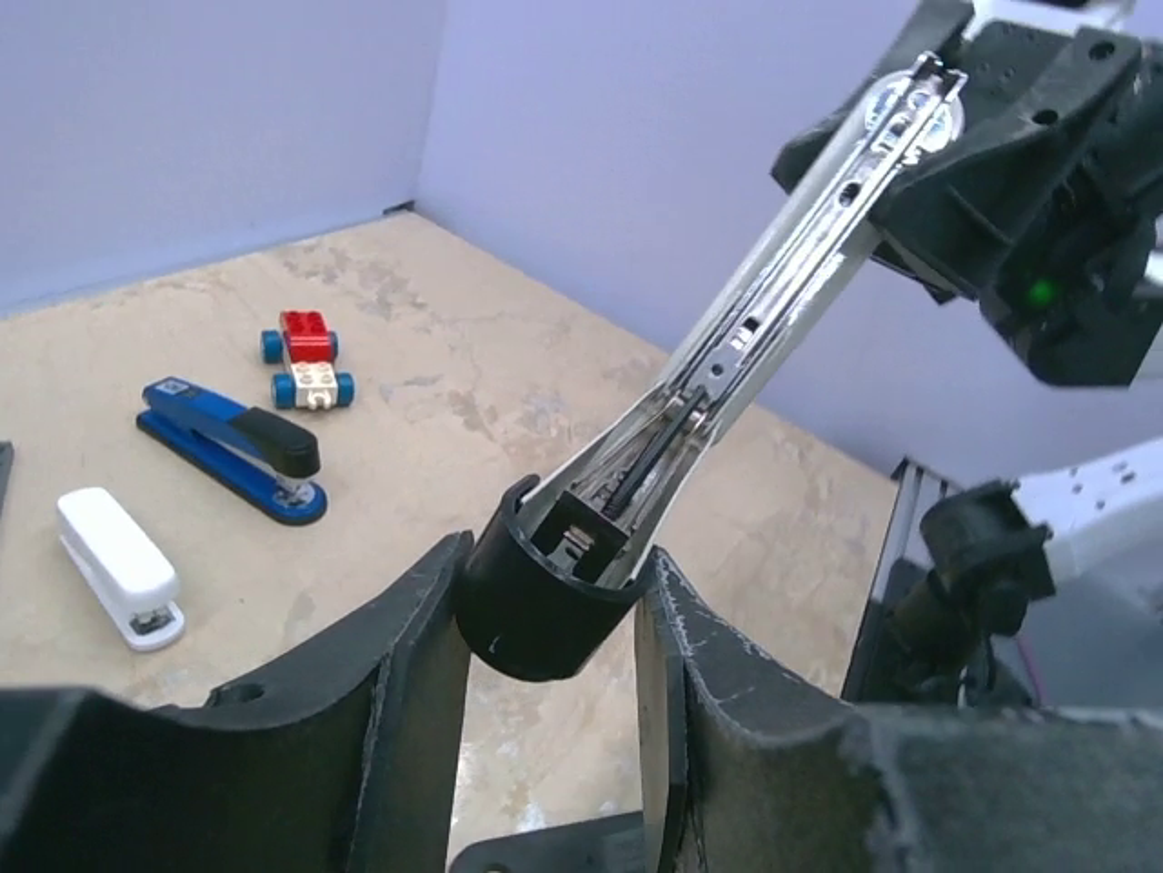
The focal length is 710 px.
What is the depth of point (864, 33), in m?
0.66
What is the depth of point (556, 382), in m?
0.73
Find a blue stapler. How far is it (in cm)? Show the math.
Location: (251, 450)
Opposite edges: (152, 383), (326, 499)
Span in the image = sqrt((326 - 152)^2 + (499 - 383)^2) = 209 px
True span: about 14.7 cm
Depth = focal length * true span / span in the image = 710 * 14.7 / 209 = 49.9 cm
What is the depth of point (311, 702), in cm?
6.8
